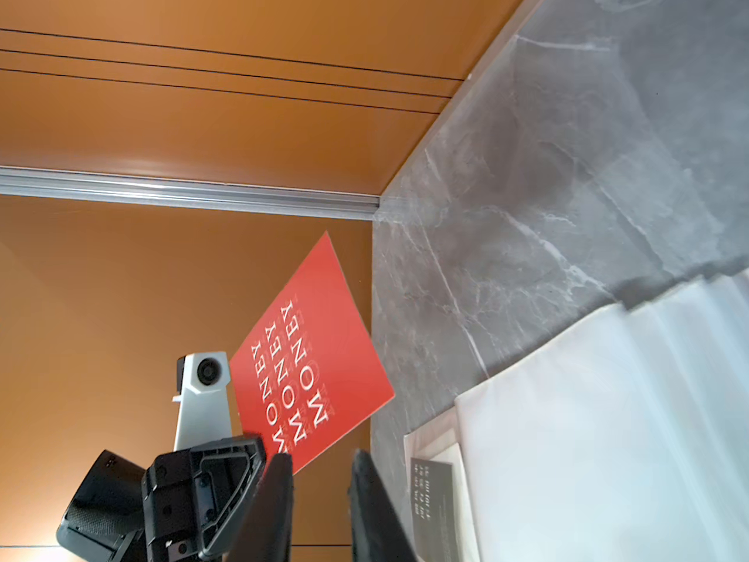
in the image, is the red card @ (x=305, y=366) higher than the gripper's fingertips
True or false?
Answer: true
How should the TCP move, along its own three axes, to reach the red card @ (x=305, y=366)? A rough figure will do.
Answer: 9 mm left, 68 mm down, 109 mm forward
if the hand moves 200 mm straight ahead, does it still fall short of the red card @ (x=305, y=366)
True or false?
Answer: false
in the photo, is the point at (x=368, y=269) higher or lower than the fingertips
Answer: higher
